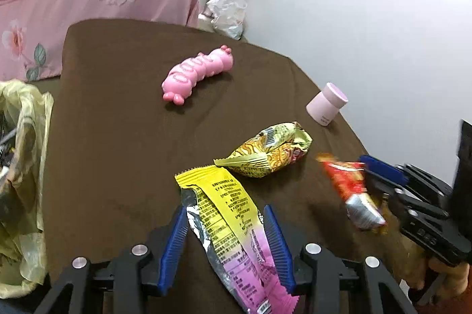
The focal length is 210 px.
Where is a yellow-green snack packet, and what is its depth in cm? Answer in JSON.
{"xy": [269, 155], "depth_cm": 17.3}
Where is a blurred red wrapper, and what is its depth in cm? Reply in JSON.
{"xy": [347, 181], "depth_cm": 14.9}
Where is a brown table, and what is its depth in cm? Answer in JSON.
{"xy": [108, 148], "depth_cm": 14.4}
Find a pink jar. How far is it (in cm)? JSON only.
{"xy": [325, 103], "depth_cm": 31.6}
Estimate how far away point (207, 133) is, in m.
0.201
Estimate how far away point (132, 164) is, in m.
0.147
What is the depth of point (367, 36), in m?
0.620
